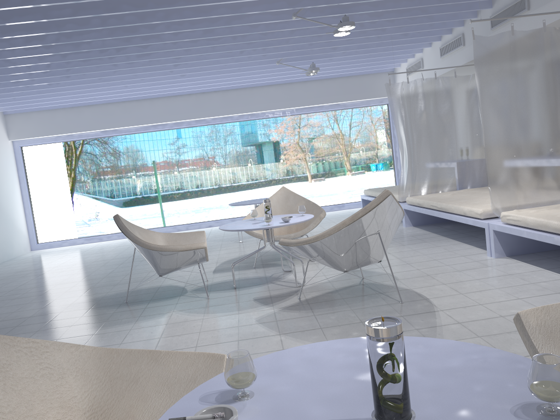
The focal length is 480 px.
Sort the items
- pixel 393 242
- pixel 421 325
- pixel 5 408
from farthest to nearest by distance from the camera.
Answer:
pixel 393 242
pixel 421 325
pixel 5 408

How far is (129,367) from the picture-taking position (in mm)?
1476

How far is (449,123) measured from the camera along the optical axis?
6253 mm

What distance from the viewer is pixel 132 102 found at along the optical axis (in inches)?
340

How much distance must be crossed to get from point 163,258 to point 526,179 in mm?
3084

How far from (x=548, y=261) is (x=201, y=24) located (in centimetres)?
384

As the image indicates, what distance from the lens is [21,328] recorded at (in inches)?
146

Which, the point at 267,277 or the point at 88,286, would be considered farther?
the point at 88,286

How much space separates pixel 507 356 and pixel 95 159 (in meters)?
10.4

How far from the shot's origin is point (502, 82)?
403 cm

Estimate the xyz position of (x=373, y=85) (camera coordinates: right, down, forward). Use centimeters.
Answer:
(173, -231, 896)

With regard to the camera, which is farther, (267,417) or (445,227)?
(445,227)

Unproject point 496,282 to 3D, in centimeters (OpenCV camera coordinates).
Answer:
(152, 51, 340)

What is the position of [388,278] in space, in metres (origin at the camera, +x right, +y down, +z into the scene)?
(0.86, 0.55, 3.86)

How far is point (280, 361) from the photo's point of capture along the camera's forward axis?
1.17 metres

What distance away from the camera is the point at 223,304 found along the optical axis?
3.71 m

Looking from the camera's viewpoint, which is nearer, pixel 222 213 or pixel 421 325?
pixel 421 325

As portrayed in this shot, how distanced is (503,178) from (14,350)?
387 centimetres

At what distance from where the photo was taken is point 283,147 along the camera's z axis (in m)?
10.7

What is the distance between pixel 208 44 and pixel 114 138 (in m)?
5.54

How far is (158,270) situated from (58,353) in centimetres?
253

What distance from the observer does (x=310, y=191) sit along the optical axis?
1082 cm

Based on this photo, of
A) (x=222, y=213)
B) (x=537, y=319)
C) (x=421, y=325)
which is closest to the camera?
(x=537, y=319)
